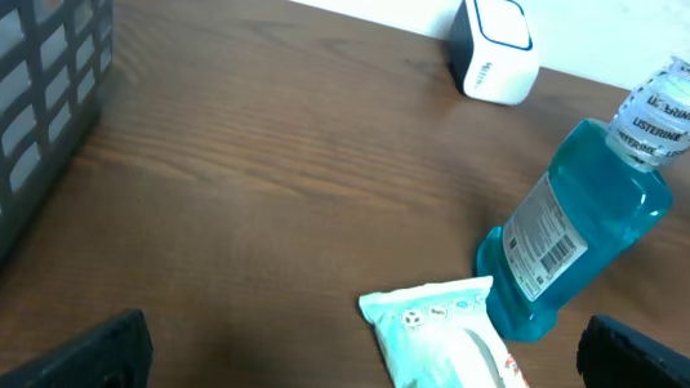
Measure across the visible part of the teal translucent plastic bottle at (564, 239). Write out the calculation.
Real size ≈ 5.7 cm
Edge pixels: (525, 200), (598, 273)
Size in pixels = √((598 - 525)² + (273 - 200)²) = 103 px
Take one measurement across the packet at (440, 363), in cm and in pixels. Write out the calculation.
Real size ≈ 6.2 cm
Edge pixels: (393, 382), (501, 340)
Size in pixels = √((501 - 393)² + (382 - 340)²) = 116 px
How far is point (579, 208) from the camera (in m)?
0.217
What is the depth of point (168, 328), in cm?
21.4
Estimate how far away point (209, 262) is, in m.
0.247
